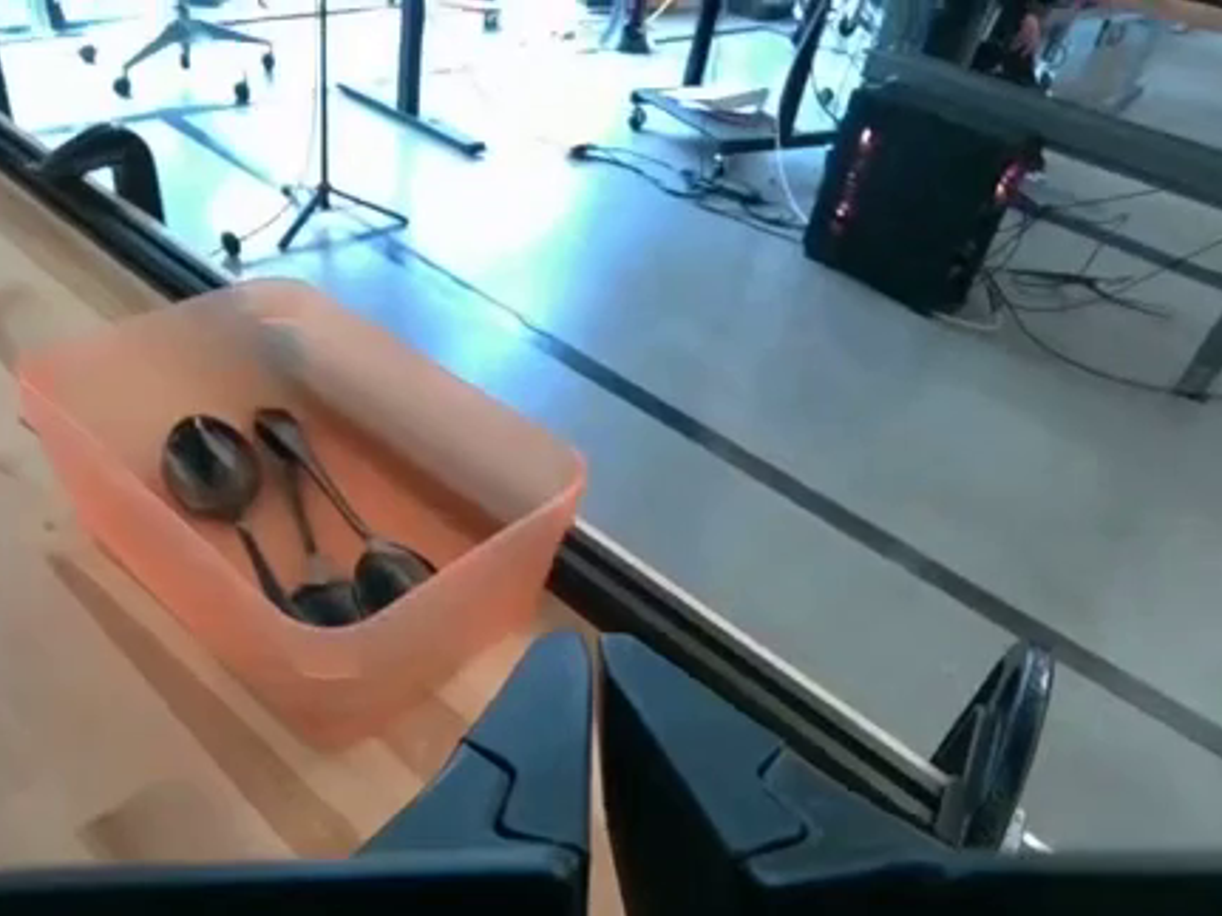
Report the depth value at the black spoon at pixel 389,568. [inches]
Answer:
About 13.6 in.
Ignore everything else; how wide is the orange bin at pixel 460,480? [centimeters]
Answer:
It measures about 13.9 cm.
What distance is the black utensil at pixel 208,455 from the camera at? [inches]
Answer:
15.0 in, roughly.
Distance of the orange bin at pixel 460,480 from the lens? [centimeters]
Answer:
Maybe 38.2 cm.
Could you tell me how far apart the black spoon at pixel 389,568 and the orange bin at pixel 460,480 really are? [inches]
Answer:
About 2.2 in apart.
